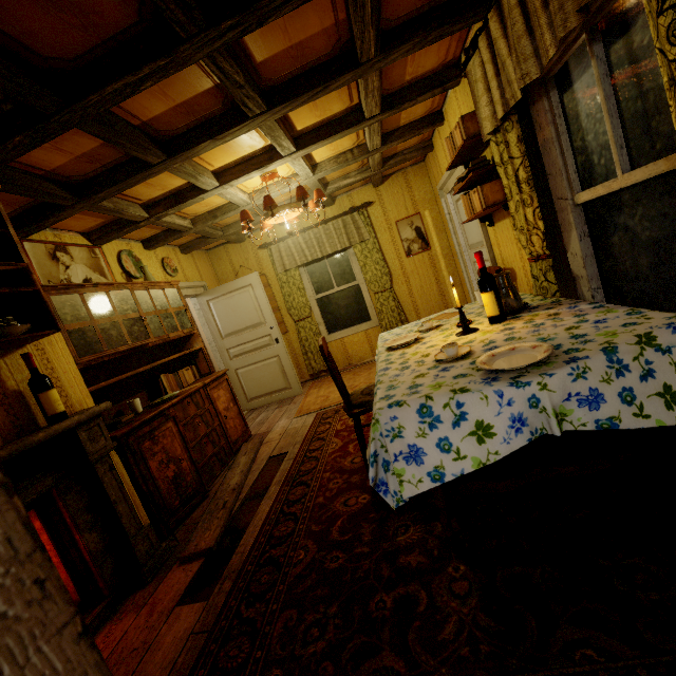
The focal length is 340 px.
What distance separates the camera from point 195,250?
230 inches

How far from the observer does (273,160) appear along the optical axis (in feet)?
10.9

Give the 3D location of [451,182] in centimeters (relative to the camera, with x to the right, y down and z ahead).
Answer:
(146, -201, 436)

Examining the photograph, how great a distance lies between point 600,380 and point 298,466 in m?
2.56

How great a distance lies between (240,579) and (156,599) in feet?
1.94

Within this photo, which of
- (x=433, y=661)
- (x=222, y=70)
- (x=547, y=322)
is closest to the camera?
(x=433, y=661)

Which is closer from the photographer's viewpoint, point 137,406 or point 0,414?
point 0,414

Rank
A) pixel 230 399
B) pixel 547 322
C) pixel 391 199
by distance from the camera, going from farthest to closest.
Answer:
pixel 391 199
pixel 230 399
pixel 547 322

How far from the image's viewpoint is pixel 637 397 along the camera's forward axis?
1203 millimetres

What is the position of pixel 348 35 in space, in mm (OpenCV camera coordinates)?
(65, -1952, 2180)

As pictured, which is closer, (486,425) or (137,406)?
(486,425)

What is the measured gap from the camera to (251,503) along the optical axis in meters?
2.86

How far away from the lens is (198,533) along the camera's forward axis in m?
2.57

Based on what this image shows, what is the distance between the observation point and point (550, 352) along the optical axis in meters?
1.31

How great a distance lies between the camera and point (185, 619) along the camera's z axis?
187 cm

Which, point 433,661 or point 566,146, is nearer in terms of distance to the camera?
point 433,661

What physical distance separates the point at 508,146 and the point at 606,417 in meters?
1.82

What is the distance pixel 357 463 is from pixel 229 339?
138 inches

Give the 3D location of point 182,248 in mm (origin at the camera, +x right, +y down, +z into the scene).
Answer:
(-2472, -1416, 5363)

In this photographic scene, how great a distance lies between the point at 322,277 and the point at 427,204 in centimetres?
214

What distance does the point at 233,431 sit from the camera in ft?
13.6

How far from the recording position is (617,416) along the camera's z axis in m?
1.19

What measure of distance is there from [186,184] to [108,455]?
8.51ft
